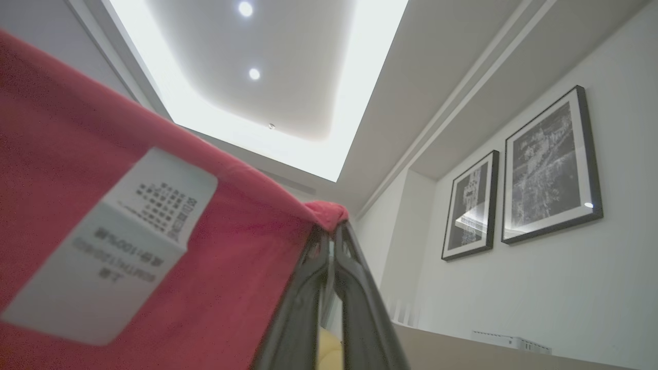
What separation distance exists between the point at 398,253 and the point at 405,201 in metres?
0.442

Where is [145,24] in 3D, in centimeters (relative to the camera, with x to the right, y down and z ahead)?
(-173.1, -169.4, 227.8)

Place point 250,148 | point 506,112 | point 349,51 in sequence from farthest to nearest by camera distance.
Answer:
point 250,148, point 349,51, point 506,112

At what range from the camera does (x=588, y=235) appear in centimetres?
78.0

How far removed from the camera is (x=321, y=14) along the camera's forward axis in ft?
5.637

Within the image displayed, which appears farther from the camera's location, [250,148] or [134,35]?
[250,148]

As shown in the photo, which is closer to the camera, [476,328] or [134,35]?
[476,328]

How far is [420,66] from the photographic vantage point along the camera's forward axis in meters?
1.609

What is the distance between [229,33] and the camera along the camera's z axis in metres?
2.105

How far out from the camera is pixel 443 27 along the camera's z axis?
1376 millimetres

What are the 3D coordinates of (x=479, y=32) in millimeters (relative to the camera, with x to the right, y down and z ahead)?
(808, -936, 1329)

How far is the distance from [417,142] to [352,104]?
0.685 meters

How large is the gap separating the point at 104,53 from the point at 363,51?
100.22 inches

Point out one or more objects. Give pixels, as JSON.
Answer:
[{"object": "white printed care label", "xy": [112, 247]}]

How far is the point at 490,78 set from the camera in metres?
1.306

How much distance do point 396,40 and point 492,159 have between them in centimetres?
91.4

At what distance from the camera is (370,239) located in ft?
8.694

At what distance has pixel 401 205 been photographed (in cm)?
204.3
